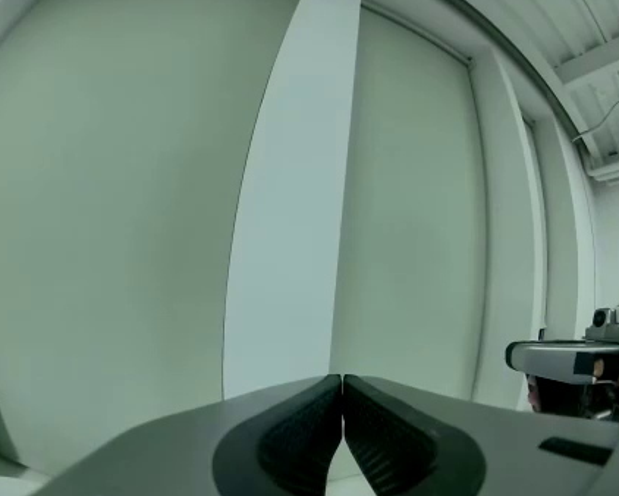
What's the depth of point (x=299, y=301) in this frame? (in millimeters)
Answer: 414 mm
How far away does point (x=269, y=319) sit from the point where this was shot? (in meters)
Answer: 0.396 m
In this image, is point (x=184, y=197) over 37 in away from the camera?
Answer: No
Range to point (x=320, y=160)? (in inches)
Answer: 18.1 in
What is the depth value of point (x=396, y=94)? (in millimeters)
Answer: 788 mm
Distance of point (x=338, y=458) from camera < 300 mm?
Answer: No
